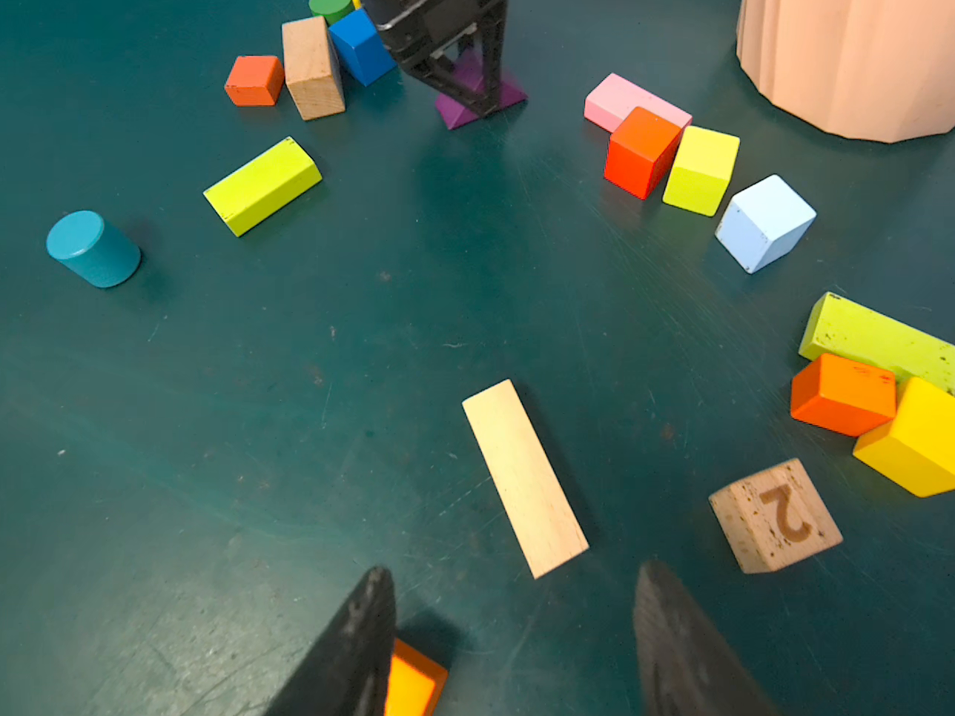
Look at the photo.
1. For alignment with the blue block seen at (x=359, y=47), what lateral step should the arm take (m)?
left 0.101 m
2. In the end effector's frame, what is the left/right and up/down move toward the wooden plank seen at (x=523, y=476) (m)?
right 0.007 m, then down 0.066 m
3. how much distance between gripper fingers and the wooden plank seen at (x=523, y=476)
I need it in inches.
4.8 in
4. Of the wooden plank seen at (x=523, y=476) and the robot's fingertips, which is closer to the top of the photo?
the wooden plank seen at (x=523, y=476)
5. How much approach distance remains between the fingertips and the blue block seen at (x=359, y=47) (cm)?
31.1 cm
